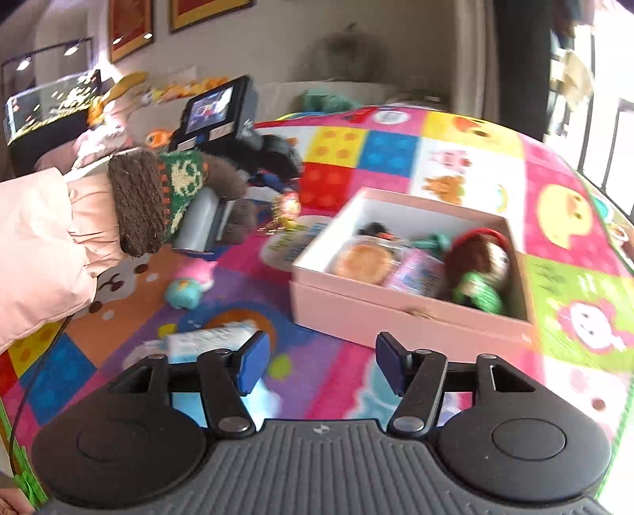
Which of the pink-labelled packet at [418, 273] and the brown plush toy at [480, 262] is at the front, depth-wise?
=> the brown plush toy
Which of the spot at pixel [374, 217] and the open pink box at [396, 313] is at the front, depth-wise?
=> the open pink box at [396, 313]
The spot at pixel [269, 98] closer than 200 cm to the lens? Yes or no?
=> yes
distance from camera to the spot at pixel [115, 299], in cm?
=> approx. 29.8 cm
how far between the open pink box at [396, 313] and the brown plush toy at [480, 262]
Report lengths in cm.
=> approx. 9.8 cm
